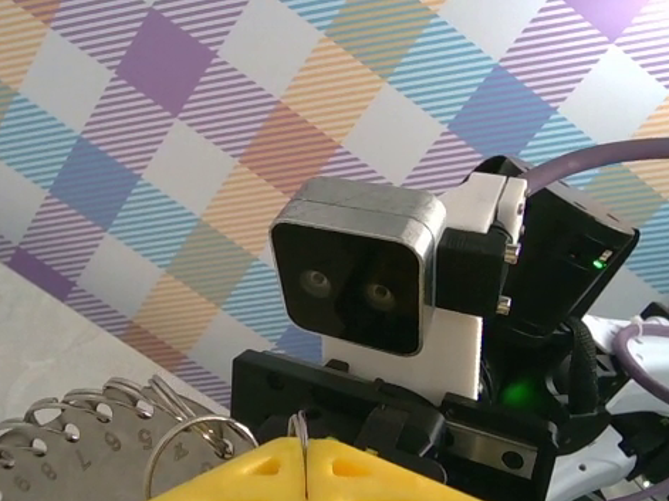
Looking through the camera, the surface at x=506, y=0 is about 61.3 centimetres away.
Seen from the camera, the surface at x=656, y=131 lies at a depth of 65.6 centimetres.
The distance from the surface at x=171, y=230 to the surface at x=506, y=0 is 46.9 centimetres.
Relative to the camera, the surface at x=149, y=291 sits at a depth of 72.1 centimetres.
